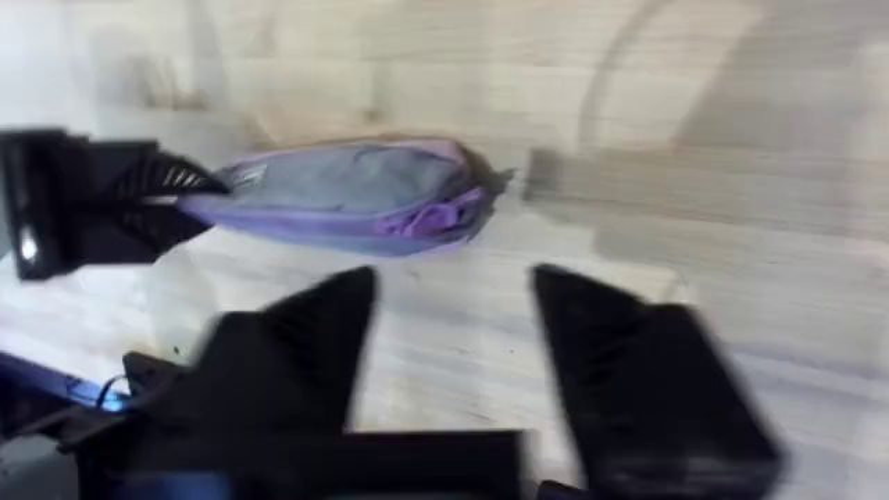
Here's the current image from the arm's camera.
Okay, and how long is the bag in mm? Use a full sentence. Lengthwise, the bag comes in at around 217 mm.
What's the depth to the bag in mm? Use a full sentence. The bag appears at a camera distance of 301 mm.
